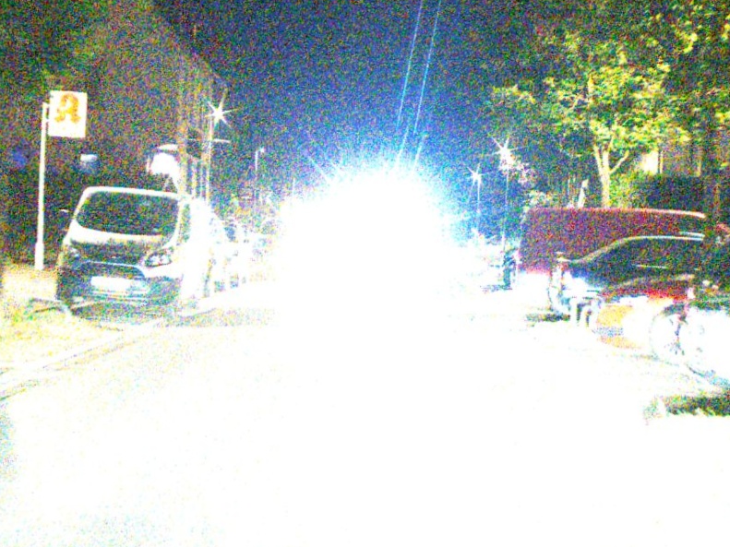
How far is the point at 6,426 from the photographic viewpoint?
10985 millimetres

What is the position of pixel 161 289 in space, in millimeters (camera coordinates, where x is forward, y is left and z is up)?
(23551, 3176, -230)

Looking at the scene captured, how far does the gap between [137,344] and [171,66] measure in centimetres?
3871

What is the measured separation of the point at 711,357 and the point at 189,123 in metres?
47.7

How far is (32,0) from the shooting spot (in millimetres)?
17991

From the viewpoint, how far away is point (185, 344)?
18819 mm

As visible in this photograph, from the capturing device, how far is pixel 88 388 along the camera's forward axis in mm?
13627

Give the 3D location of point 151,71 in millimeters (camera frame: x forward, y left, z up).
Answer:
(55938, 7920, 7187)

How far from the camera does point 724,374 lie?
11.8 meters

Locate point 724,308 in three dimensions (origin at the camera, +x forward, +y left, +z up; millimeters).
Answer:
(11940, -2908, -272)

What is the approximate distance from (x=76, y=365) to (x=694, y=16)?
32.6 ft

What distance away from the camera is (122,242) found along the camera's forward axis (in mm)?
23527

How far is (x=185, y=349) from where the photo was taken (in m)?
18.1

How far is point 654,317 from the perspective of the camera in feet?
55.8

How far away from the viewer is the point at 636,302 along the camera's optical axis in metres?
17.2
